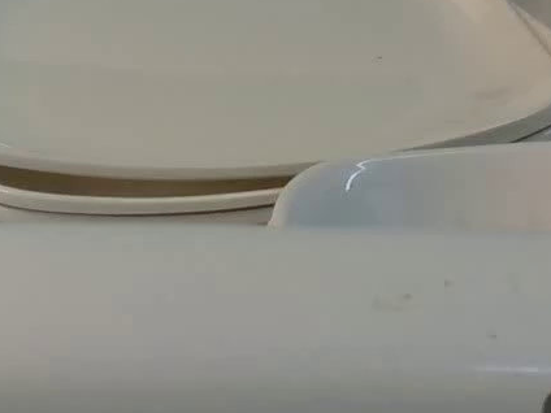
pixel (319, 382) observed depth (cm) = 13
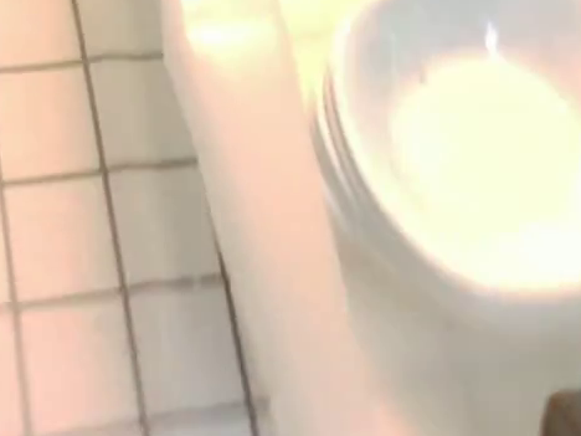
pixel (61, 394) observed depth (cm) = 38
